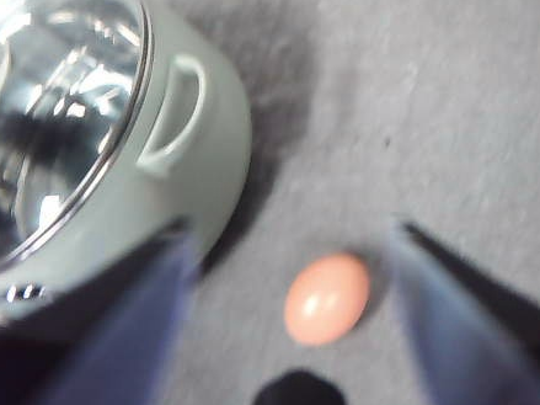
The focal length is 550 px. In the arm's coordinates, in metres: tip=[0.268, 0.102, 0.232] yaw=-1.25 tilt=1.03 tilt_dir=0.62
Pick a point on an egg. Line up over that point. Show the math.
Egg: at (326, 300)
Spot straight below the gripper: (468, 378)
Gap right in the picture ≈ -0.068 m
Gap up in the picture ≈ 0.040 m
Picture right, in the arm's axes = (cos(yaw), sin(yaw)) = (cos(-1.25), sin(-1.25)) = (0.315, -0.949)
Picture up, in the arm's axes = (-sin(yaw), cos(yaw)) = (0.949, 0.315)
Move = gap right × picture right + gap up × picture up = -0.068 × (0.315, -0.949) + 0.040 × (0.949, 0.315) = (0.017, 0.077) m
Goal = tip + move = (0.268, 0.102) + (0.017, 0.077) = (0.285, 0.179) m
Length of the move = √(0.017² + 0.077²) = 0.079 m
Lined up to begin with (within 0.02 m)? 0.079 ≥ 0.02, so no
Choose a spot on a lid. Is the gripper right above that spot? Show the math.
Lid: at (23, 107)
Spot straight below the gripper: (468, 378)
Gap right in the picture ≈ -0.294 m
Gap up in the picture ≈ 0.202 m
Picture right, in the arm's axes = (cos(yaw), sin(yaw)) = (cos(-1.25), sin(-1.25)) = (0.315, -0.949)
Picture up, in the arm's axes = (-sin(yaw), cos(yaw)) = (0.949, 0.315)
Move = gap right × picture right + gap up × picture up = -0.294 × (0.315, -0.949) + 0.202 × (0.949, 0.315) = (0.099, 0.343) m
Goal = tip + move = (0.268, 0.102) + (0.099, 0.343) = (0.367, 0.445) m
Length of the move = √(0.099² + 0.343²) = 0.357 m
Lined up (within 0.02 m)? 0.357 ≥ 0.02, so no
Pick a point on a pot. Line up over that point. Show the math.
Pot: at (80, 122)
Spot straight below the gripper: (468, 378)
Gap right in the picture ≈ -0.272 m
Gap up in the picture ≈ 0.204 m
Picture right, in the arm's axes = (cos(yaw), sin(yaw)) = (cos(-1.25), sin(-1.25)) = (0.315, -0.949)
Picture up, in the arm's axes = (-sin(yaw), cos(yaw)) = (0.949, 0.315)
Move = gap right × picture right + gap up × picture up = -0.272 × (0.315, -0.949) + 0.204 × (0.949, 0.315) = (0.108, 0.322) m
Goal = tip + move = (0.268, 0.102) + (0.108, 0.322) = (0.376, 0.424) m
Length of the move = √(0.108² + 0.322²) = 0.340 m
Lined up to begin with (within 0.02 m)? 0.340 ≥ 0.02, so no
